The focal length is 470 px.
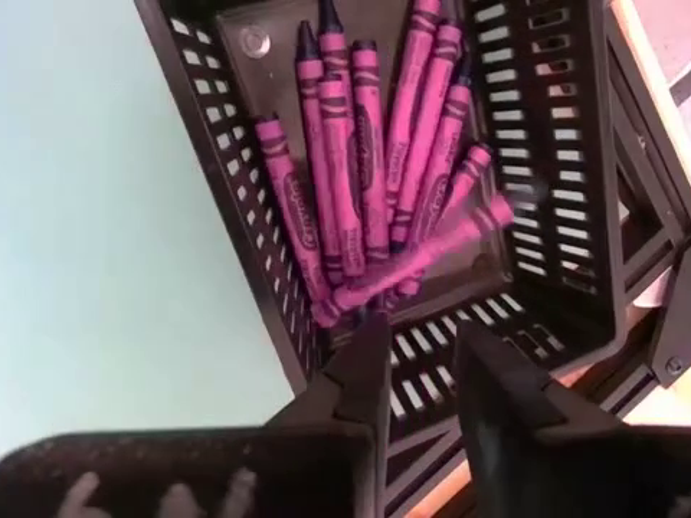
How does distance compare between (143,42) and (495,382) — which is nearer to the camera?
(495,382)

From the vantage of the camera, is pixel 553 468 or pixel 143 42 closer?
pixel 553 468

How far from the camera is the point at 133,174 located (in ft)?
0.542

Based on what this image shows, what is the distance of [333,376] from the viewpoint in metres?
0.075

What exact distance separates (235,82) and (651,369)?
0.217 meters

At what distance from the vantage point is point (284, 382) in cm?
19.8

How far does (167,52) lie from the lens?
109mm

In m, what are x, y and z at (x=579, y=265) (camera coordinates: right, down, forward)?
(0.084, 0.002, 0.160)

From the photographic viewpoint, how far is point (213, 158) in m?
0.117

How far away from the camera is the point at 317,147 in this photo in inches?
6.30

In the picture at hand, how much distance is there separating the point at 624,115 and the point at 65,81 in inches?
7.65

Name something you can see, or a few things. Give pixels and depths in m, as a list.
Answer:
- blurred purple crayon (412, 266): 0.175 m
- purple crayons (363, 144): 0.163 m

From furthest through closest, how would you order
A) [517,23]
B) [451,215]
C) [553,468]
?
1. [451,215]
2. [517,23]
3. [553,468]

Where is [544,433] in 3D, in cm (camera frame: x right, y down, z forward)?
(2.7, 2.4, 6.2)

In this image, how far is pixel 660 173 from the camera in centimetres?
18.1

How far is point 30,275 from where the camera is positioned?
16.6 centimetres

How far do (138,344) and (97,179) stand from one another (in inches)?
2.44

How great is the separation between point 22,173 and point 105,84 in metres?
0.039
